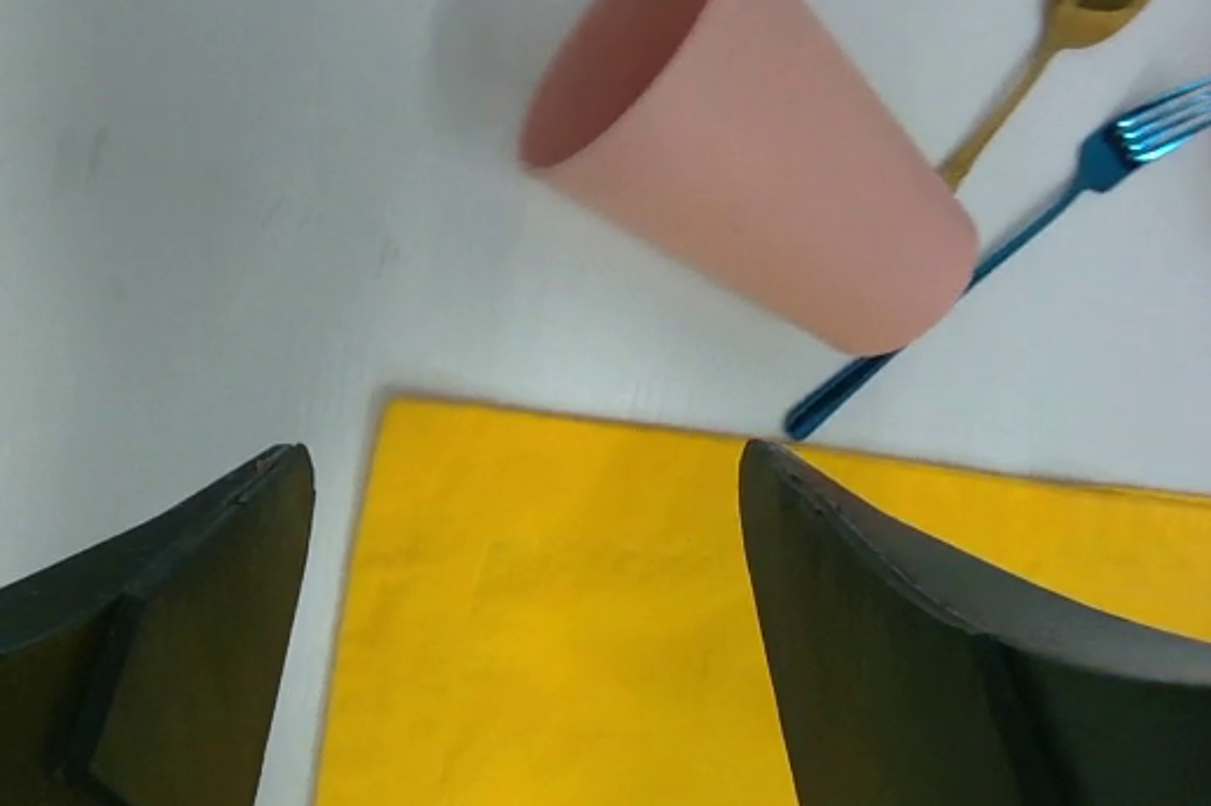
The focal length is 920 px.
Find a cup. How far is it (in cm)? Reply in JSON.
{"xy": [760, 141], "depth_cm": 22.7}
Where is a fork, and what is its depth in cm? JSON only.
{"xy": [1069, 199], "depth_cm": 35.3}
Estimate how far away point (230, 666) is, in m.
0.11
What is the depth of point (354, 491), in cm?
29.8
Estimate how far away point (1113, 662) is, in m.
0.06
